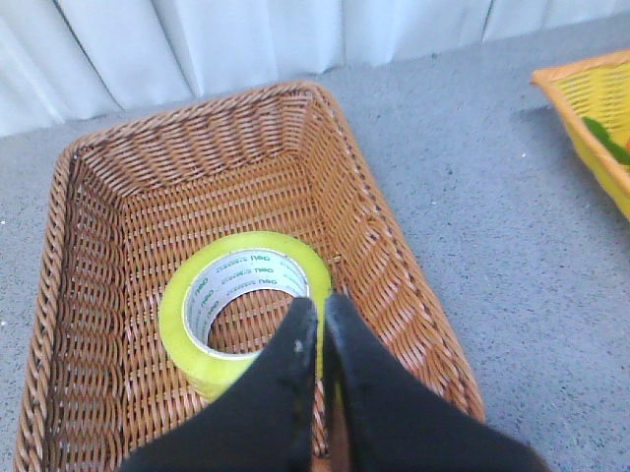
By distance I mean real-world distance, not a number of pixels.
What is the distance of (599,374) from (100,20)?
503mm

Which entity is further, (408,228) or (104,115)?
(104,115)

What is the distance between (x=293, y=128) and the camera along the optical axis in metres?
0.455

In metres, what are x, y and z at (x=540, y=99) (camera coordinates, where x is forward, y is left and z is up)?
(0.501, -0.231, 0.119)

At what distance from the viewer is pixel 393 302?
0.318 m

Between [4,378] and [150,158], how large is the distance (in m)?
0.206

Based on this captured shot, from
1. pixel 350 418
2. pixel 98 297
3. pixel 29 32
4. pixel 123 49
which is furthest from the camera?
pixel 123 49

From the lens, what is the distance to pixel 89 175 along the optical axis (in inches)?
16.72

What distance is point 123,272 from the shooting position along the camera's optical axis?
1.296 ft

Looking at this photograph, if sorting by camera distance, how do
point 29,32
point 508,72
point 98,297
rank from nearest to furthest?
point 98,297 < point 29,32 < point 508,72

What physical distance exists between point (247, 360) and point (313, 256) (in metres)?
0.081

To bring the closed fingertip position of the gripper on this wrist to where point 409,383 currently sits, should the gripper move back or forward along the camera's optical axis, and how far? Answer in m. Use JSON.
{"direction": "back", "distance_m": 0.043}

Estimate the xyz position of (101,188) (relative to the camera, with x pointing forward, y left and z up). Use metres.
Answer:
(0.431, 0.189, 0.025)

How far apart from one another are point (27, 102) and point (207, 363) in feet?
1.327

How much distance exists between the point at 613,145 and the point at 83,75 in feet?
1.621

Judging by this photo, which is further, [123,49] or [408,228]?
[123,49]

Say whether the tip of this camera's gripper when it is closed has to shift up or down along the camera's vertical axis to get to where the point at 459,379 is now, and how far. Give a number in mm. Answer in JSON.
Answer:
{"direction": "down", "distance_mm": 54}

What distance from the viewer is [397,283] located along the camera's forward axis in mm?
315

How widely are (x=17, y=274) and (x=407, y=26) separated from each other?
0.454 metres

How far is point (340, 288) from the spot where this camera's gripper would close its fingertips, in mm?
252

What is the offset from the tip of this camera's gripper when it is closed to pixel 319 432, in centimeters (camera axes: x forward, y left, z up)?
(17.8, -0.3, -9.7)

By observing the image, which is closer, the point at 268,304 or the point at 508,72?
the point at 268,304

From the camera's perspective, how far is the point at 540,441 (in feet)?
0.977

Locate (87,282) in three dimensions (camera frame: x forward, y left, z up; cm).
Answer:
(35.8, 16.7, -4.9)

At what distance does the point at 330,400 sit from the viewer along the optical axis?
9.0cm

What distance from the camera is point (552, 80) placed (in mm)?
419

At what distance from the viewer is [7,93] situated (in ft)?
1.682
